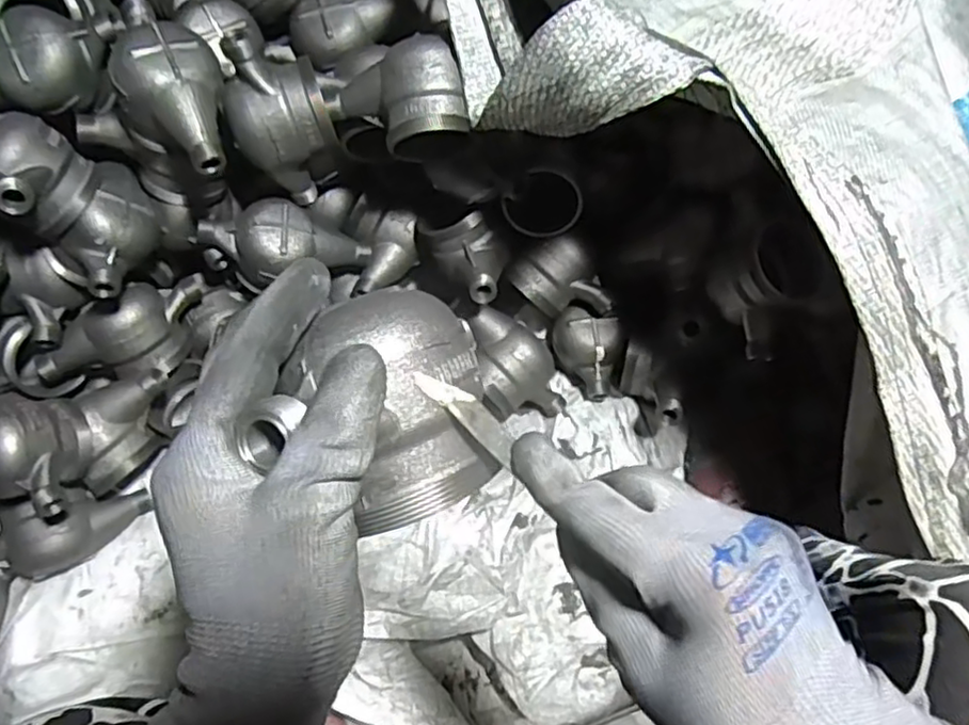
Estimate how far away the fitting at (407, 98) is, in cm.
57.2
